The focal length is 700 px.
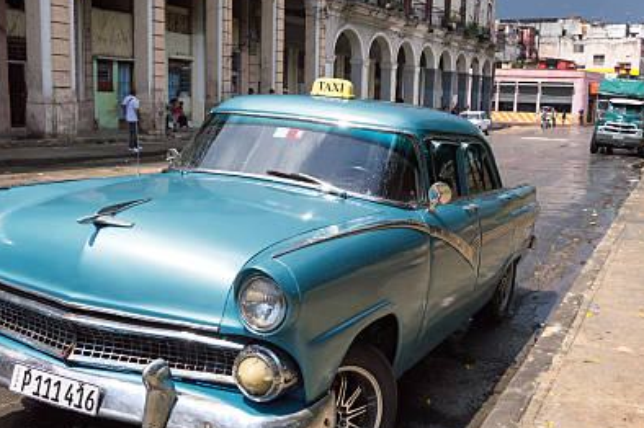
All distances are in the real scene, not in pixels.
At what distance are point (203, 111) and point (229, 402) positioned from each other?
24.9 m

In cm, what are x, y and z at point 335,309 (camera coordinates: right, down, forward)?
(6, 37, 275)

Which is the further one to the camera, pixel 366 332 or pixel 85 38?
pixel 85 38

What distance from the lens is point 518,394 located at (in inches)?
165

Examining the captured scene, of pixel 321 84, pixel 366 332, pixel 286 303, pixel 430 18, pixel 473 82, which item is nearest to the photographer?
pixel 286 303

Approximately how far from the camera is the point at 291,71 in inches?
1410

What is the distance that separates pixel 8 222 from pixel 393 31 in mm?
36044

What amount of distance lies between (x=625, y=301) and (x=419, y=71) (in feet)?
121

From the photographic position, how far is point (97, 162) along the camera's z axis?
54.5 ft

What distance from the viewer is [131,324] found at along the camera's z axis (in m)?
2.76

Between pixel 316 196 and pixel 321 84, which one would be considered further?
pixel 321 84

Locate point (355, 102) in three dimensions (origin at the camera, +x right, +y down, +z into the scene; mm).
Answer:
(208, -690, 4311)

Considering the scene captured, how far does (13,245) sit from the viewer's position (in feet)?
10.1

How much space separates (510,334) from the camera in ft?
18.3

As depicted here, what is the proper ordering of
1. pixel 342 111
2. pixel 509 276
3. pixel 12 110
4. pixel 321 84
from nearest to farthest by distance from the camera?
pixel 342 111, pixel 321 84, pixel 509 276, pixel 12 110

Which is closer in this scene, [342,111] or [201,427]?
[201,427]

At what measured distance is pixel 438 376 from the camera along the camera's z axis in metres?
4.65

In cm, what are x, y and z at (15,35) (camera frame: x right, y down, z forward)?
(-912, -534, 2131)

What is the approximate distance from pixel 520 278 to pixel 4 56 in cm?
1842

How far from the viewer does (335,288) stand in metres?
2.73

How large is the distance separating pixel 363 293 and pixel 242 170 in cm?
138

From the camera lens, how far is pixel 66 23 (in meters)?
19.3

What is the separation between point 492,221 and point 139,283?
8.81 ft
